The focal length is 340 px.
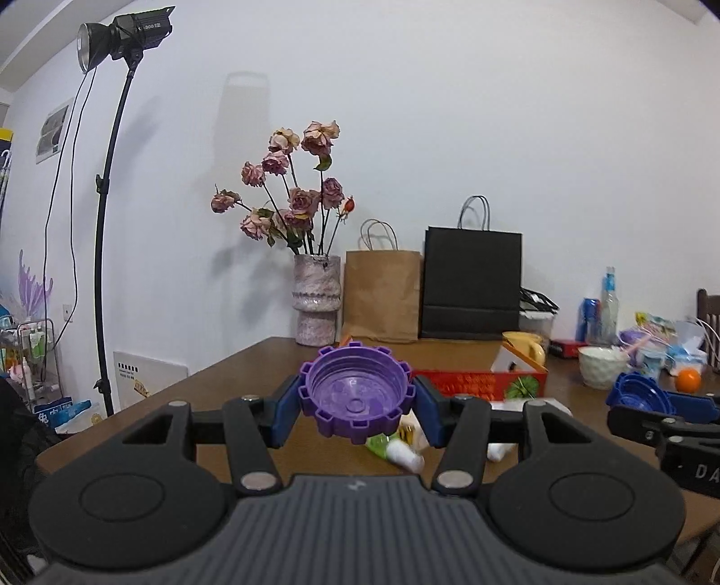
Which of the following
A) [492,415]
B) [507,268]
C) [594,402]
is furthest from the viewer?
[507,268]

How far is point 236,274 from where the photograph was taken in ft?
3.343

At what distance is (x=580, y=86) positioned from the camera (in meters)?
0.791

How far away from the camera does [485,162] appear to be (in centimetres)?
87.8

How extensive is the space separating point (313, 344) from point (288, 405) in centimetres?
76.7

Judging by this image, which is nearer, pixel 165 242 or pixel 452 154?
pixel 452 154

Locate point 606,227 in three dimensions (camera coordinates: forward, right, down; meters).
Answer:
(0.828, 0.779, -0.230)

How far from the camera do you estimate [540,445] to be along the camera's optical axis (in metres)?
0.068

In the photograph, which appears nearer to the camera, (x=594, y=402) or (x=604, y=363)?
(x=594, y=402)

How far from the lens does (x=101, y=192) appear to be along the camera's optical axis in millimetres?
694

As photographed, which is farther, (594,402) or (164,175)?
(164,175)

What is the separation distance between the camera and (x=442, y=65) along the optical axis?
866 millimetres

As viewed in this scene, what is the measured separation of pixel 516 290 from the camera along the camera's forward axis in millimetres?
786

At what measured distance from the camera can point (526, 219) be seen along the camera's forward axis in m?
0.874

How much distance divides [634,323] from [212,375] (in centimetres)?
121.9

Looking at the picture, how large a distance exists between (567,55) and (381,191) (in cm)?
89.4

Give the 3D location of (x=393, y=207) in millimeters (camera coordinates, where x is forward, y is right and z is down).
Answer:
(930, 97, -263)

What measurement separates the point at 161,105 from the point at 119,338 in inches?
38.18

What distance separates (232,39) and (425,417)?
1.458 meters

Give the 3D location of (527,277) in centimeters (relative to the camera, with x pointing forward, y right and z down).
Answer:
(88.9, 48.9, -6.6)

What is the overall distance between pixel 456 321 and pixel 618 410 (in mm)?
682

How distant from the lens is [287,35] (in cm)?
92.8

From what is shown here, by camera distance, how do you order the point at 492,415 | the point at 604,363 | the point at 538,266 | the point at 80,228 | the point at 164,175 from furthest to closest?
the point at 80,228
the point at 164,175
the point at 538,266
the point at 604,363
the point at 492,415
